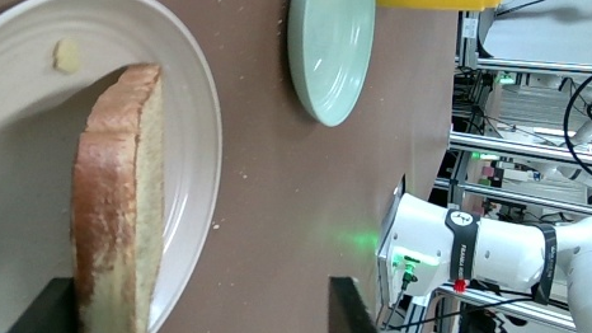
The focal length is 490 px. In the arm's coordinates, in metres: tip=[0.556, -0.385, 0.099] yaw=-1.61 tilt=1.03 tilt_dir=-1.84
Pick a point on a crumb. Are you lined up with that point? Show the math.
Crumb: at (64, 57)
Going straight down, the gripper lands at: (14, 218)
Error right in the picture: about 0.038 m
Error up in the picture: about 0.065 m
Picture right, in the arm's axes = (cos(yaw), sin(yaw)) = (cos(-1.61), sin(-1.61)) = (-0.039, -0.999)
Picture up, in the arm's axes = (-sin(yaw), cos(yaw)) = (0.999, -0.039)
Move = error right * picture right + error up * picture up = 0.038 * (-0.039, -0.999) + 0.065 * (0.999, -0.039) = (0.063, -0.040) m
New position = tip + move = (0.556, -0.385) + (0.063, -0.040) = (0.619, -0.425) m
Length of the move = sqrt(0.063^2 + (-0.040)^2) = 0.075 m
Lined up (within 0.02 m)? 0.075 >= 0.02, so no
